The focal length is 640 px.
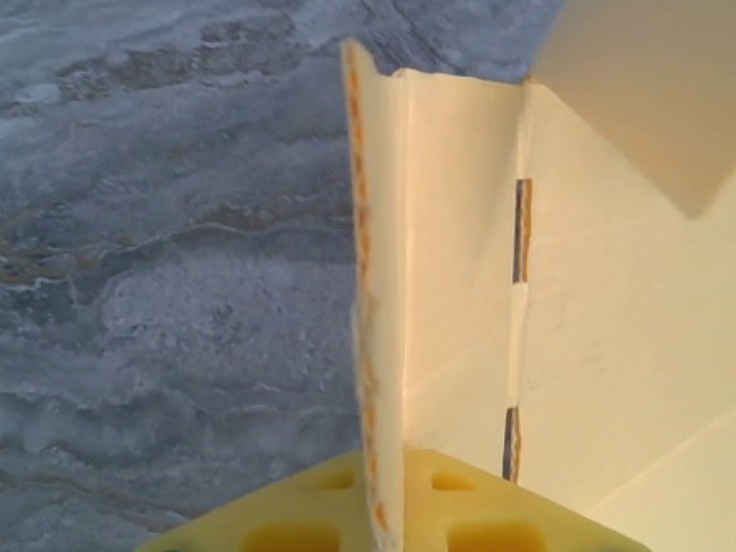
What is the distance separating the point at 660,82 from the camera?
93mm

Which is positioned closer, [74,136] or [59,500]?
[59,500]

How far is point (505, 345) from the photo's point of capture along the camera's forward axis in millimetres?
119

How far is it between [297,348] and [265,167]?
3.39 inches

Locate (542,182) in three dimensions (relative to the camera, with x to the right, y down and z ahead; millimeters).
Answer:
(33, -18, 119)

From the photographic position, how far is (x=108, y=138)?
0.878 feet

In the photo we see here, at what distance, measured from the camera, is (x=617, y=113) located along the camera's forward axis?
0.10 meters

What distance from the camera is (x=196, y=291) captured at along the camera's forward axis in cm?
23.7

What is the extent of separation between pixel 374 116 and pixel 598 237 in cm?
8.0

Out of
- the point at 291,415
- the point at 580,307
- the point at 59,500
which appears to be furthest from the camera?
the point at 291,415

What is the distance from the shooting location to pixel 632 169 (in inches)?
5.66

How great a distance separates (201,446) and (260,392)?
26 mm

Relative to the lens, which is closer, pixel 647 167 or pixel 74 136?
pixel 647 167

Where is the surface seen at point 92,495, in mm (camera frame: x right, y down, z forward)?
(-82, 65, 195)

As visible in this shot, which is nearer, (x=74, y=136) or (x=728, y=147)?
(x=728, y=147)

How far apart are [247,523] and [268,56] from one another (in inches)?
11.04

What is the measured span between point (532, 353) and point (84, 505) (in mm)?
144

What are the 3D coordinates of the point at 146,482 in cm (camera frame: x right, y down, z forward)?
(-6.8, 6.3, 19.9)

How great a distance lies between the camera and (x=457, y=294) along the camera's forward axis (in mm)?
103

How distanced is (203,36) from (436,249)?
0.855ft

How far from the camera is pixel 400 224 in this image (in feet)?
0.29

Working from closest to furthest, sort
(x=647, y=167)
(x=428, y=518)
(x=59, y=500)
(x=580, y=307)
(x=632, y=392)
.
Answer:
(x=428, y=518), (x=647, y=167), (x=580, y=307), (x=632, y=392), (x=59, y=500)

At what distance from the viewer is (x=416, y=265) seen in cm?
9.3
